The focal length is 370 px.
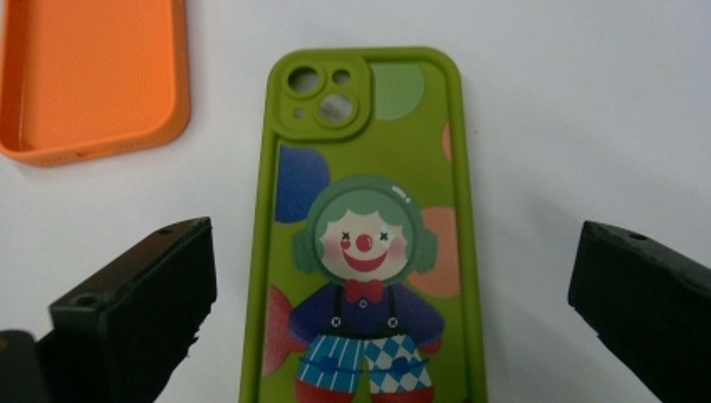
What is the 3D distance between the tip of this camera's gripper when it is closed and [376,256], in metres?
0.01

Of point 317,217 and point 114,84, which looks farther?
point 114,84

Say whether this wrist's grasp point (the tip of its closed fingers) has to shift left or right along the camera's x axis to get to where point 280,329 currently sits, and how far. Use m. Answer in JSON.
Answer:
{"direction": "left", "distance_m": 0.033}

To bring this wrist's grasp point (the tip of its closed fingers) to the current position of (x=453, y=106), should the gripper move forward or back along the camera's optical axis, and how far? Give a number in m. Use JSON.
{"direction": "forward", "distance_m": 0.020}

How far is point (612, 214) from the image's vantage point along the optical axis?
127mm

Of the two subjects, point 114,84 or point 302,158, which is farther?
point 114,84

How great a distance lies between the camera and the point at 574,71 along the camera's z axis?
145 millimetres

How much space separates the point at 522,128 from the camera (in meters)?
0.14

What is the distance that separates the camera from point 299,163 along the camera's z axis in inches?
5.17

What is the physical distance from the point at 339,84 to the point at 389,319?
0.09m

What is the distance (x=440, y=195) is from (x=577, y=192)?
0.169 ft

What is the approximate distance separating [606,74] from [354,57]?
0.10m

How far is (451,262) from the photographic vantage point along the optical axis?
0.387 ft

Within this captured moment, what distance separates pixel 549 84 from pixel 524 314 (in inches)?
3.53

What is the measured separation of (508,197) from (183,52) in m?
0.15

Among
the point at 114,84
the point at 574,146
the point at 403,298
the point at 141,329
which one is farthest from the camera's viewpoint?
the point at 114,84

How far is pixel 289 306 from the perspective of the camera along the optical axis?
0.12 metres

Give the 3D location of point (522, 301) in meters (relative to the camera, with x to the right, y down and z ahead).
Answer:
(0.056, 0.033, 0.122)

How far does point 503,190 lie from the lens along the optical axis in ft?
0.44

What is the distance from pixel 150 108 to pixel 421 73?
0.11 metres

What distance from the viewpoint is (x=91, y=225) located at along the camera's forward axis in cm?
14.2

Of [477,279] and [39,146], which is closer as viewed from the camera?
[477,279]

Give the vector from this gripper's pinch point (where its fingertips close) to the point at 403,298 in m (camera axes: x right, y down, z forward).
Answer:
(0.006, 0.024, 0.003)

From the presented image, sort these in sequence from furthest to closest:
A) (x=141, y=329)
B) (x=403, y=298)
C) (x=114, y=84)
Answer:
(x=114, y=84), (x=403, y=298), (x=141, y=329)

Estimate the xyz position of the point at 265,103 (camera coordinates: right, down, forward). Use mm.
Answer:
(-34, -38, 139)

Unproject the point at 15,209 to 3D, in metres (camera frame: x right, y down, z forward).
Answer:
(-0.137, 0.003, 0.146)

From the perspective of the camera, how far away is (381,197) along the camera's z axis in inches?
4.93
